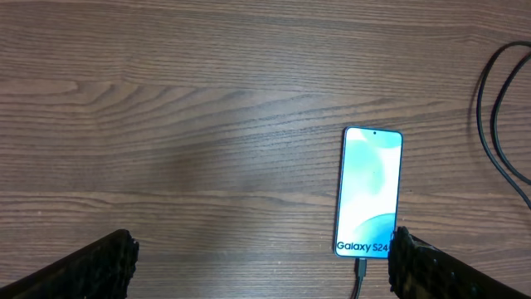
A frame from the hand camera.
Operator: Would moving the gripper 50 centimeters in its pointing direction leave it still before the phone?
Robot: No.
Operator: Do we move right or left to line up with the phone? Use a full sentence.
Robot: To reach the phone, the hand has to go right.
